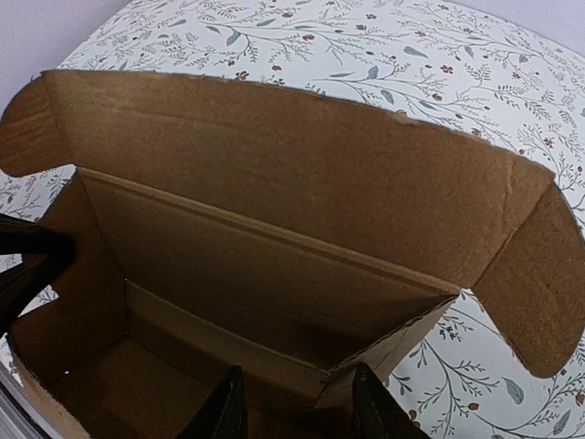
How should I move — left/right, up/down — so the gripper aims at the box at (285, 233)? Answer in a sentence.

Shift it 0.004 metres to the left and 0.040 metres up.

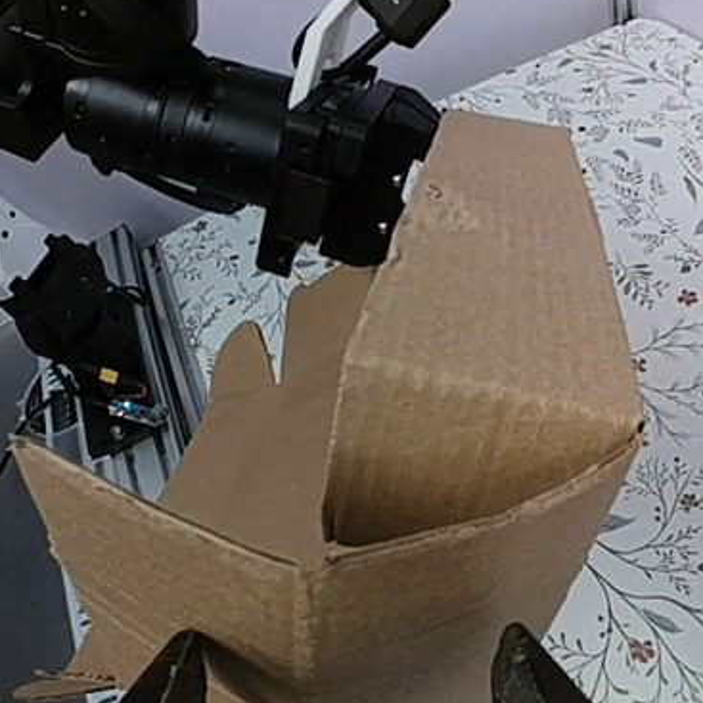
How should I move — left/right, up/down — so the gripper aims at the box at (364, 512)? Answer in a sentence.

Shift it 0.003 metres to the right and 0.013 metres up.

